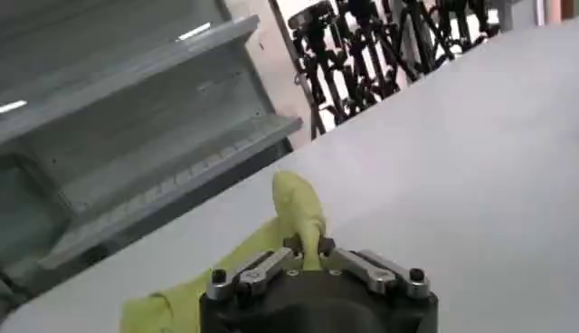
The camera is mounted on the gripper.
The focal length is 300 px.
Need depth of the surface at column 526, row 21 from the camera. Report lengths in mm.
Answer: Maybe 2176 mm.
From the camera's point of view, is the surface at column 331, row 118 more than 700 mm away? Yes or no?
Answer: Yes
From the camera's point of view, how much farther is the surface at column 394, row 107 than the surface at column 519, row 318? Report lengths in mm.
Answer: Roughly 413 mm.
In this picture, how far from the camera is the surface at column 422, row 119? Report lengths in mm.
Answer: The surface at column 422, row 119 sits about 487 mm away.
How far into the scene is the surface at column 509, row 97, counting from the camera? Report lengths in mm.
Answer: Approximately 433 mm.
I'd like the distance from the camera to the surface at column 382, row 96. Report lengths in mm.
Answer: I'd say 1303 mm.
